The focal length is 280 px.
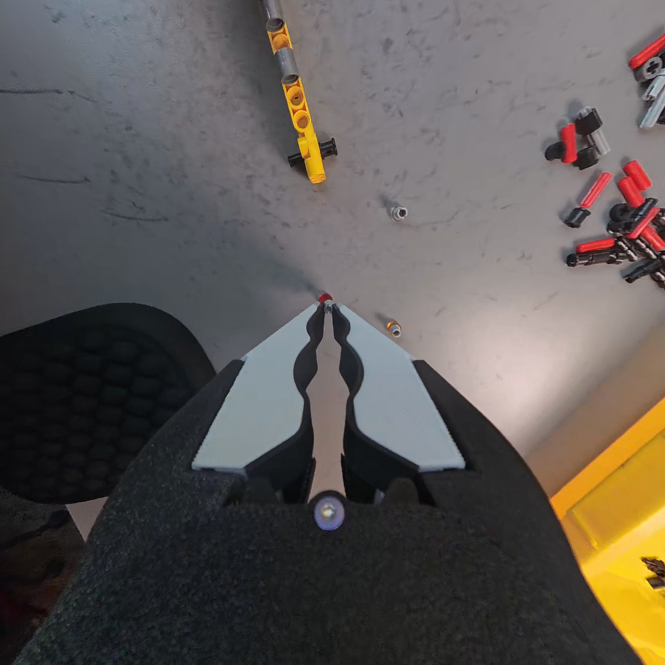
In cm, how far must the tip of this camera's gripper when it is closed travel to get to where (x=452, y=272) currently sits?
7.1

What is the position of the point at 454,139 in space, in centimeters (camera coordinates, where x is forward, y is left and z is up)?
(13.5, -5.9, 9.3)

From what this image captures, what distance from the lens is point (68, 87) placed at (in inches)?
5.13

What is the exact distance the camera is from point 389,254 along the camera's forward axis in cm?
15.5

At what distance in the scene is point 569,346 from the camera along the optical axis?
17.1 cm

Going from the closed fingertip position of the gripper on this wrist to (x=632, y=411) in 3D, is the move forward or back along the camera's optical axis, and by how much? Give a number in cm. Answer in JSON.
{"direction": "forward", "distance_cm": 3.4}

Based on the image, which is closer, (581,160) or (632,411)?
(581,160)

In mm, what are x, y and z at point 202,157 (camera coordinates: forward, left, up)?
(140, 65, 87)

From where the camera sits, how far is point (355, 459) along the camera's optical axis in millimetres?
75

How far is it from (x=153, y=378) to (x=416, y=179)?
0.595 ft

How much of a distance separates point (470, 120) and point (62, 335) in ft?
0.784

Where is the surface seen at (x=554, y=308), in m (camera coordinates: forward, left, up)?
(0.163, -0.130, 0.014)

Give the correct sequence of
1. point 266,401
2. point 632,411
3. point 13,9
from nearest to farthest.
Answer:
point 266,401 → point 13,9 → point 632,411

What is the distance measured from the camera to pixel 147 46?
0.124m

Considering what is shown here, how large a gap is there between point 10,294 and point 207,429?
19.2 centimetres

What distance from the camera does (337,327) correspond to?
13.1 centimetres

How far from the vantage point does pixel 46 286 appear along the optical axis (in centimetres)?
16.5

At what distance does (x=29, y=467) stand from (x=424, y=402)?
0.265 metres

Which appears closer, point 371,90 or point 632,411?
point 371,90

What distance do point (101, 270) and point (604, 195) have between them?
27.4 cm

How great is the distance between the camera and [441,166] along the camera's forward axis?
0.139 m

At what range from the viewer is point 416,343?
17.3 centimetres

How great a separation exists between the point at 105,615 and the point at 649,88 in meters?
0.242

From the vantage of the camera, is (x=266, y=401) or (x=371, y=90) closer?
(x=266, y=401)

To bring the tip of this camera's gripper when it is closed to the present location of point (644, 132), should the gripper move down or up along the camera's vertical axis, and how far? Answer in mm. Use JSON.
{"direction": "up", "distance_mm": 80}

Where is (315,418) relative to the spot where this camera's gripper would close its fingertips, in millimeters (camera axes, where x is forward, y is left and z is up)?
(42, 12, -74)

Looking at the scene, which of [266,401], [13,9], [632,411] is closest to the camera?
[266,401]
